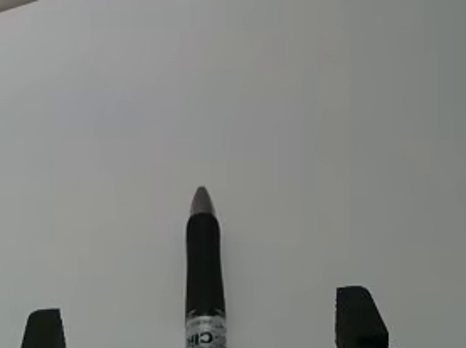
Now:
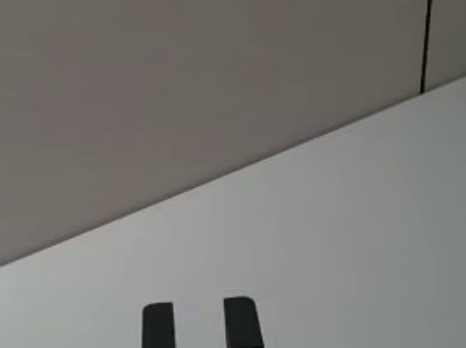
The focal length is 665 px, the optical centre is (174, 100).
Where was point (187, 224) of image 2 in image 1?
[118, 10]
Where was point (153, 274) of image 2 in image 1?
[75, 56]
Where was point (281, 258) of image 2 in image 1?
[220, 44]
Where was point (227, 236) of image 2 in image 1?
[162, 22]
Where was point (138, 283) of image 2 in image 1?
[58, 64]
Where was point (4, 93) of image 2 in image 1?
out of view
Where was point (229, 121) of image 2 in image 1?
out of view
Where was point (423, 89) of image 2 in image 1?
out of view
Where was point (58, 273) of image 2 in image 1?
out of view
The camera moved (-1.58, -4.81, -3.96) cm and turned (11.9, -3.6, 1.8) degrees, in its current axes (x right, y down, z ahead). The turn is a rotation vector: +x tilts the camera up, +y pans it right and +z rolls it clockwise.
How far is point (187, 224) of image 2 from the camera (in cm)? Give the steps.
Match in image 1: (118, 10)
Lens distortion: small
Corrected for the turn = (118, 10) rotated by (-11.9, 3.6, -1.8) degrees = (160, 150)
Disparity in y = 150 - 224 = -74 px
Pixels from centre = 150 - 100 = 50 px
Depth = (focal length * move down - pixels from centre * move ahead) / disparity = (665 * (-4.81) - 50 * (-3.96)) / (-74) = (-3198.65 - (-198)) / (-74) = -3000.65 / (-74) = 40.5 cm
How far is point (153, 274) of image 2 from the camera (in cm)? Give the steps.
Match in image 1: (75, 56)
Lens distortion: small
Corrected for the turn = (75, 56) rotated by (-11.9, 3.6, -1.8) degrees = (118, 197)
Disparity in y = 197 - 274 = -77 px
Pixels from centre = 197 - 100 = 97 px
Depth = (focal length * move down - pixels from centre * move ahead) / disparity = (665 * (-4.81) - 97 * (-3.96)) / (-77) = (-3198.65 - (-384.12)) / (-77) = -2814.53 / (-77) = 36.6 cm
